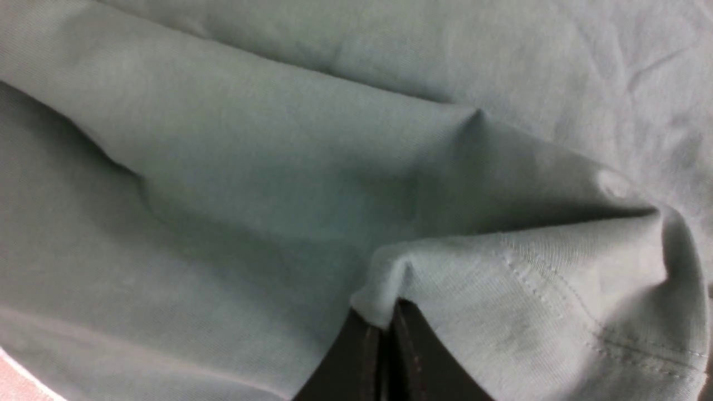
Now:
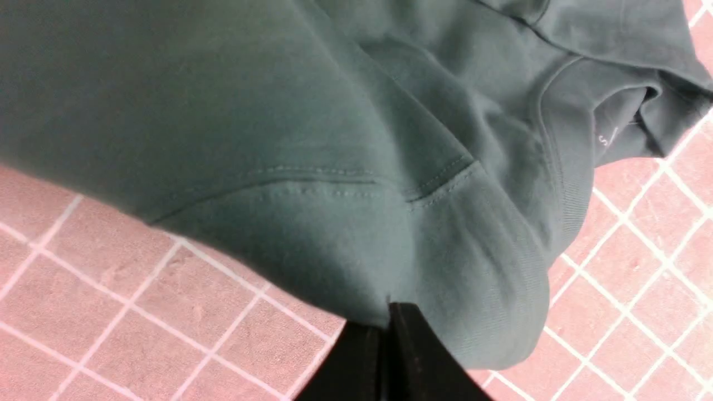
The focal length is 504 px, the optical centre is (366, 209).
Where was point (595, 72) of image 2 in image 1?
out of view
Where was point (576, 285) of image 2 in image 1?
out of view
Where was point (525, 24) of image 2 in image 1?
out of view
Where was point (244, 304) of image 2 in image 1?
out of view
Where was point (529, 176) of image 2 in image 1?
out of view
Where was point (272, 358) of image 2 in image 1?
out of view
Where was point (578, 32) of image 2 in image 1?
out of view
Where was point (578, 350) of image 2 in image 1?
out of view
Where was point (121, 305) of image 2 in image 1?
out of view
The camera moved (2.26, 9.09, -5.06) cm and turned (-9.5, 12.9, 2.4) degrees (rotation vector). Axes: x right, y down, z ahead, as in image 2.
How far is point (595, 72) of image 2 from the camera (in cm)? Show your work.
Same point in image 1: out of view, so can't triangulate
Depth ≈ 27.6 cm
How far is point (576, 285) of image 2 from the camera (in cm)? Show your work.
Same point in image 1: out of view, so can't triangulate
Depth ≈ 31.0 cm
